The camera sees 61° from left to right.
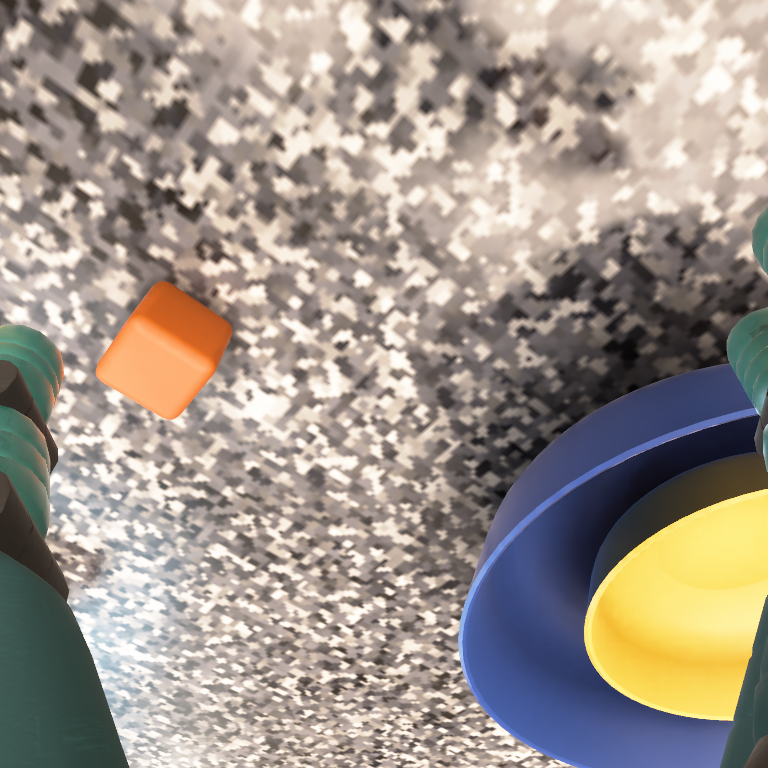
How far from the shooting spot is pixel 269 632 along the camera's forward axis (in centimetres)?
30.2

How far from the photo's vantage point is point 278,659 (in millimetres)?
314

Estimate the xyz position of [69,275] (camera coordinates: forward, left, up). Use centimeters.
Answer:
(20.3, 9.8, 3.4)

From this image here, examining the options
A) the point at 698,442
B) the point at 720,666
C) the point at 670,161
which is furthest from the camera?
the point at 720,666

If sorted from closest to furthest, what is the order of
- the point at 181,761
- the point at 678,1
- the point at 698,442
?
the point at 678,1 → the point at 698,442 → the point at 181,761

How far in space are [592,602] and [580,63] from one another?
0.517ft

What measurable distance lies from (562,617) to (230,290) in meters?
0.179

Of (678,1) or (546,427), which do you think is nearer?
(678,1)

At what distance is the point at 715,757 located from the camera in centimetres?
24.9

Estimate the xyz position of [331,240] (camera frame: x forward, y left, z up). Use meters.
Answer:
(0.193, 0.016, 0.042)

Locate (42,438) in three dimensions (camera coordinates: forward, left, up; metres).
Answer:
(0.106, 0.056, -0.009)

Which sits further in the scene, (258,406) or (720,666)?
(720,666)

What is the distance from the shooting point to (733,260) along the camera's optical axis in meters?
0.192

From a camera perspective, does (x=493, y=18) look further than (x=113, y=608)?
No

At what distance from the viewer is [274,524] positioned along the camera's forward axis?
0.262 m

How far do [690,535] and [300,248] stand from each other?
6.74 inches

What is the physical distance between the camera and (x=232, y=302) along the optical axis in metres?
0.206

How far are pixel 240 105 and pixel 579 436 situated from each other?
129 mm

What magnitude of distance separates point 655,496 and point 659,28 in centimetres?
13.2

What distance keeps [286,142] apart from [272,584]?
0.611ft

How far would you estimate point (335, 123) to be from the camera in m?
0.175

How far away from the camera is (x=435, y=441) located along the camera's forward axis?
23.5cm

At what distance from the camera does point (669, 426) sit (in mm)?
156
